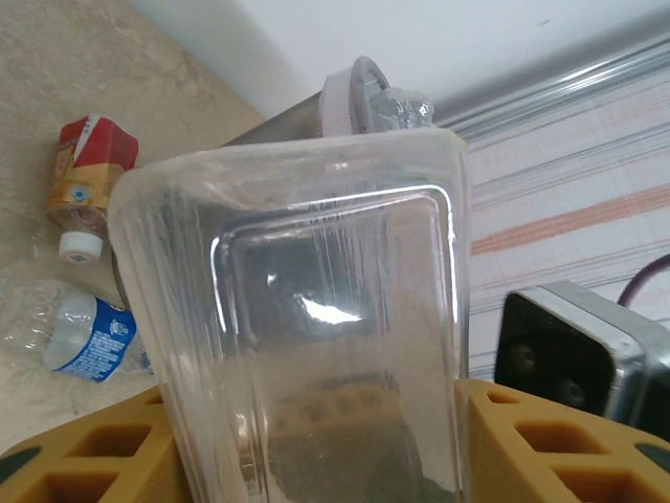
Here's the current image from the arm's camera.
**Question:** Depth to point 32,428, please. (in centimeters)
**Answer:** 29.5 centimeters

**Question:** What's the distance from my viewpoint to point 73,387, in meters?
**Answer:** 0.329 meters

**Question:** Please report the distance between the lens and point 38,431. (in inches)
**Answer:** 11.7 inches

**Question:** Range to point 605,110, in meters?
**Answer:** 0.735 meters

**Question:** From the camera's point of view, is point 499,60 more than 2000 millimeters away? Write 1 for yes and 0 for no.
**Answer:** 0

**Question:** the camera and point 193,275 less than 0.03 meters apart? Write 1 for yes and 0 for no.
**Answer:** 0

